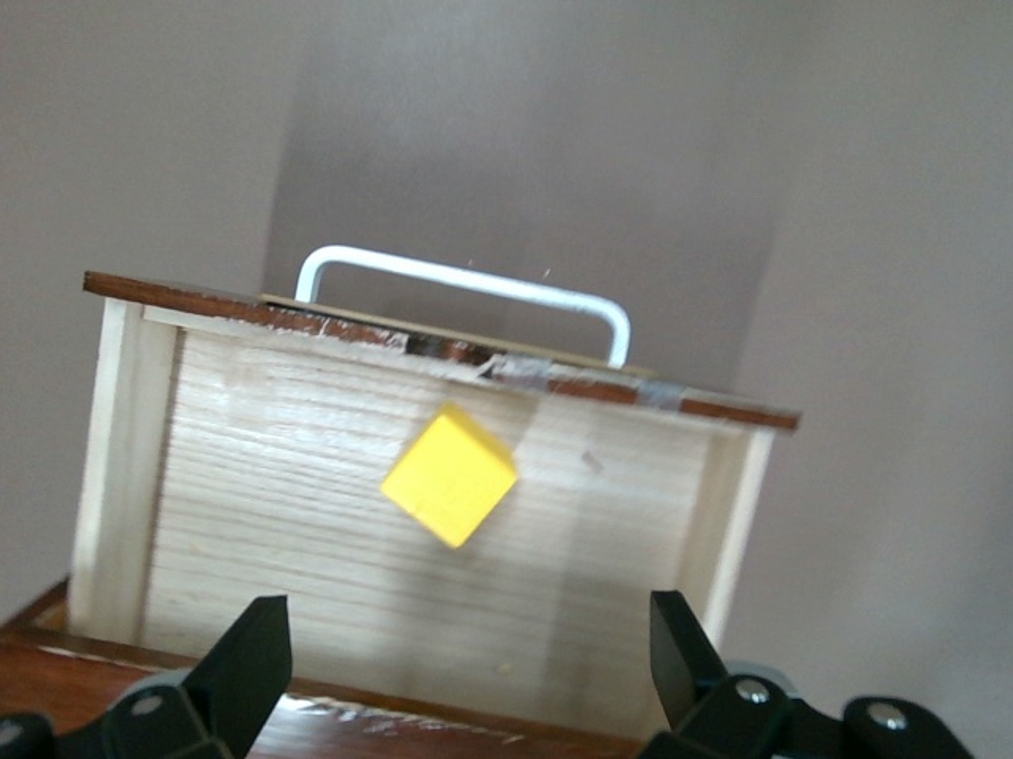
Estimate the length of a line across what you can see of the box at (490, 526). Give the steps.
True size ≈ 32.3 cm
Endpoints: (87, 452), (736, 572)
Size in pixels = sqrt((736 - 87)^2 + (572 - 452)^2) = 660 px
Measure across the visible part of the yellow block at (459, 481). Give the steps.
True size ≈ 4.9 cm
Endpoints: (413, 444), (491, 506)
Size in pixels = sqrt((491 - 413)^2 + (506 - 444)^2) = 100 px
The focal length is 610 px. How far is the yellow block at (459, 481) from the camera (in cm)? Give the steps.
Depth = focal length * true size / size in pixels = 610 * 4.9 / 100 = 29.9 cm
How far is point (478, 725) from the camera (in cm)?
26.3
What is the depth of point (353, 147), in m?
0.417
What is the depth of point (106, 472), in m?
0.291
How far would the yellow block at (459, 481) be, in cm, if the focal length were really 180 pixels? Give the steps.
Depth = focal length * true size / size in pixels = 180 * 4.9 / 100 = 8.8 cm
